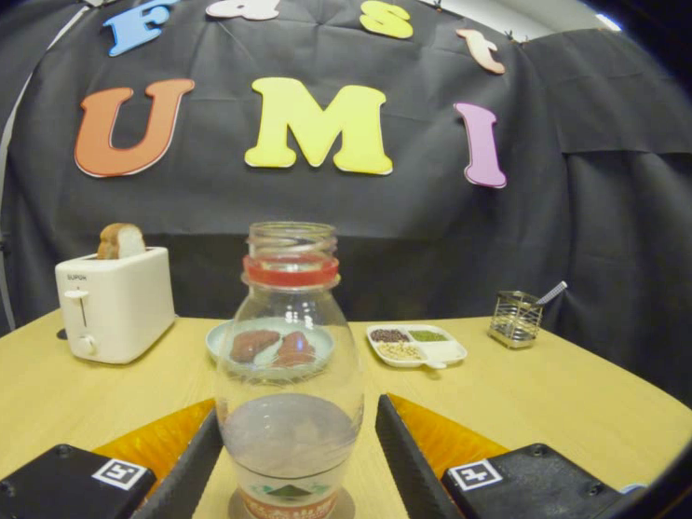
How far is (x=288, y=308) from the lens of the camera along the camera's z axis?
3.87 inches

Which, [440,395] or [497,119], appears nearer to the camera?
[440,395]

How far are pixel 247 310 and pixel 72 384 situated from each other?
1.244ft

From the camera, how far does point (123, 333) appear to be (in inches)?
12.15

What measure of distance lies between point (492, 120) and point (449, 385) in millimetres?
889

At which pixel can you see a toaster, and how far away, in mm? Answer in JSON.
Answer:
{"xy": [115, 305], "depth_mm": 301}

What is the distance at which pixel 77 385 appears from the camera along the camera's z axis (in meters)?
0.244

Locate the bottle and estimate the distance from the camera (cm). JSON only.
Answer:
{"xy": [289, 377], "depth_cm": 9.3}

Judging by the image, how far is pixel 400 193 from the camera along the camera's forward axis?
2.310ft

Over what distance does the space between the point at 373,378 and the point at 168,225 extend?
52.0cm

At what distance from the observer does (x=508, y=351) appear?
0.484m

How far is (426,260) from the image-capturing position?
2.413 feet

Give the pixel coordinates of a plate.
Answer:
(215, 338)

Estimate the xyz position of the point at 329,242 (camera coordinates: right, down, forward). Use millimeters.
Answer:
(-6, -7, 104)

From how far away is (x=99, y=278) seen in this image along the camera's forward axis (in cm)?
28.5

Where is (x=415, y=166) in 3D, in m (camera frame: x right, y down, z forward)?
(0.179, -0.266, 0.717)

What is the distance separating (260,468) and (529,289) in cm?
100.0

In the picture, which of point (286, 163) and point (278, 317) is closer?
point (278, 317)

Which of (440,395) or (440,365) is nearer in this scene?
(440,395)

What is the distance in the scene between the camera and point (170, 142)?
0.555m

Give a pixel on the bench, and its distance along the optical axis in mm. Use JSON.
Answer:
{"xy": [535, 405], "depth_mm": 304}
